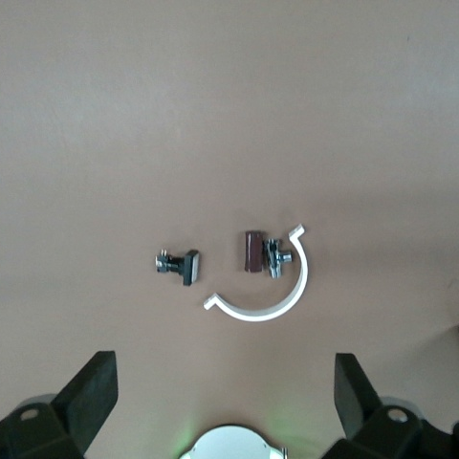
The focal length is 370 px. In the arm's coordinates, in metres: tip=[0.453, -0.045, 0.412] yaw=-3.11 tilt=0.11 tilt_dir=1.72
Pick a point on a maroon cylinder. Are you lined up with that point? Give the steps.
Maroon cylinder: at (252, 236)
Where the gripper would land: (238, 222)
Gap right in the picture: about 0.021 m
Gap up in the picture: about -0.020 m
Picture right, in the arm's axes = (cos(yaw), sin(yaw)) = (cos(-3.11), sin(-3.11)) = (-1.000, -0.032)
Picture up, in the arm's axes = (-sin(yaw), cos(yaw)) = (0.032, -1.000)
Move = gap right * picture right + gap up * picture up = 0.021 * (-1.000, -0.032) + (-0.020) * (0.032, -1.000) = (-0.022, 0.019) m
Goal = tip + move = (0.453, -0.045) + (-0.022, 0.019) = (0.431, -0.026) m
Length of the move = sqrt((-0.022)^2 + 0.019^2) = 0.029 m
Lined up (within 0.02 m)? 0.029 >= 0.02, so no
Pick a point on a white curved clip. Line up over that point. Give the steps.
White curved clip: at (244, 315)
Where the gripper would land: (238, 222)
Gap right in the picture: about 0.005 m
Gap up in the picture: about -0.148 m
Picture right, in the arm's axes = (cos(yaw), sin(yaw)) = (cos(-3.11), sin(-3.11)) = (-1.000, -0.032)
Picture up, in the arm's axes = (-sin(yaw), cos(yaw)) = (0.032, -1.000)
Move = gap right * picture right + gap up * picture up = 0.005 * (-1.000, -0.032) + (-0.148) * (0.032, -1.000) = (-0.010, 0.148) m
Goal = tip + move = (0.453, -0.045) + (-0.010, 0.148) = (0.443, 0.103) m
Length of the move = sqrt((-0.010)^2 + 0.148^2) = 0.148 m
Already lined up (within 0.02 m)? 0.148 >= 0.02, so no
